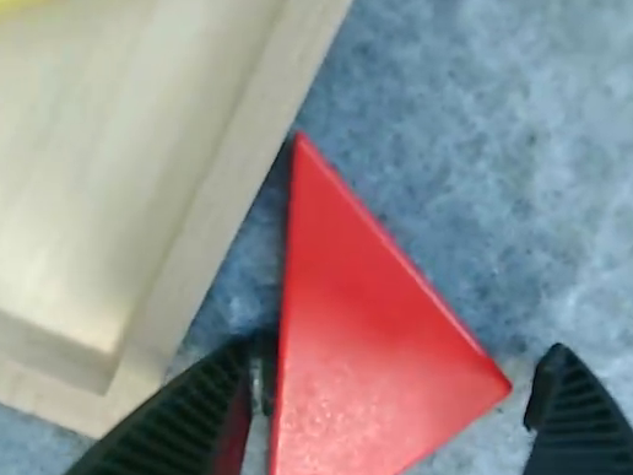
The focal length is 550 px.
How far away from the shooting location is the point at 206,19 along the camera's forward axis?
10.0 cm

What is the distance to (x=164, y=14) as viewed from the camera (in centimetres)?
9.9

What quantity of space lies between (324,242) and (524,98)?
0.157ft

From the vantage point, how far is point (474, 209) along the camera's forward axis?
11.3cm

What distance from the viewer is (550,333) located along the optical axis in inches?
4.78

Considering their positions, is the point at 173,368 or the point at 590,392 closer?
the point at 590,392

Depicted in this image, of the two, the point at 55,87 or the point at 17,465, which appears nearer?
the point at 55,87

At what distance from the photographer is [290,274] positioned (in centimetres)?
10.5

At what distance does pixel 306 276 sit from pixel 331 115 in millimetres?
31

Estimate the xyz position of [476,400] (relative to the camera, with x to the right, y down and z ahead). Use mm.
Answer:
(32, 33, 112)

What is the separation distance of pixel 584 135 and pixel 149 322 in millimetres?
93

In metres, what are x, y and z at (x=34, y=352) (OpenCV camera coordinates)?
(-0.057, 0.023, 0.111)

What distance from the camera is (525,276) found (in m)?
0.117

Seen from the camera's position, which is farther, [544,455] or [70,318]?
[70,318]

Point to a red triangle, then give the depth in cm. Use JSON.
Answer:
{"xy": [361, 338], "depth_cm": 10.9}

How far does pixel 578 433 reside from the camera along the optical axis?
0.295 ft

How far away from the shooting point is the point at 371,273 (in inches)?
4.14

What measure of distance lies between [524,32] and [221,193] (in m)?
0.064
